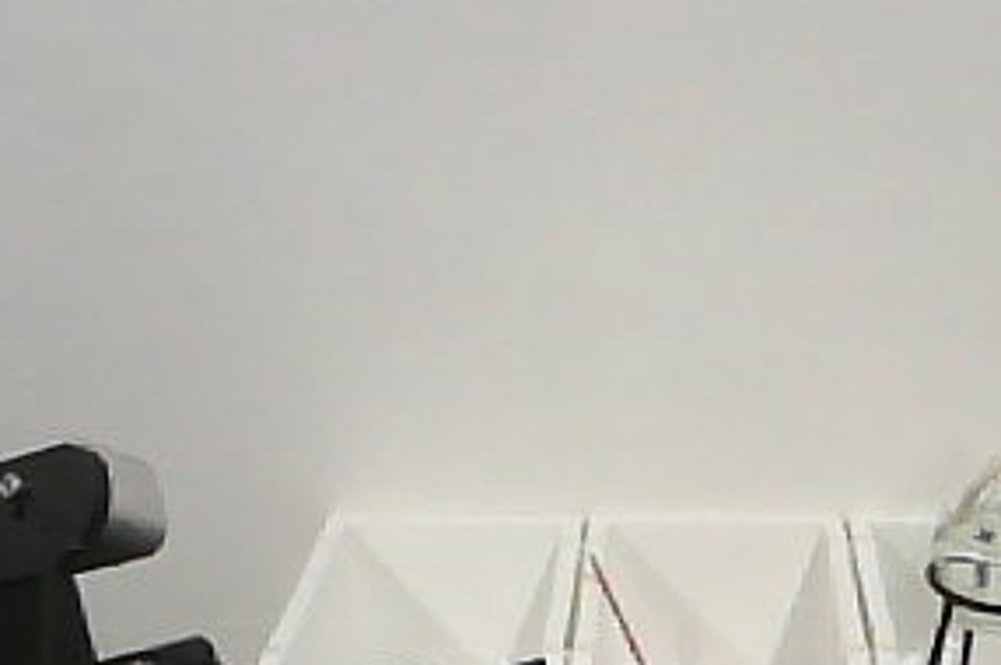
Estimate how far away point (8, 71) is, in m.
0.939
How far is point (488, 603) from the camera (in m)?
1.050
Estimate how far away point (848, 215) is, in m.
0.969
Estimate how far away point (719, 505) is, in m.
1.038
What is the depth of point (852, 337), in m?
0.998
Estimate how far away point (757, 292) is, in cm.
98.7
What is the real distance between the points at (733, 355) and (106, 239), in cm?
36.3
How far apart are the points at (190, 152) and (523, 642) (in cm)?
34.2
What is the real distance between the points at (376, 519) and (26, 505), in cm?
68.7
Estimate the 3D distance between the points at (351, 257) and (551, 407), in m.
0.142
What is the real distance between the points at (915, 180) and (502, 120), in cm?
23.1
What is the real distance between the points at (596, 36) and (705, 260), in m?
0.136
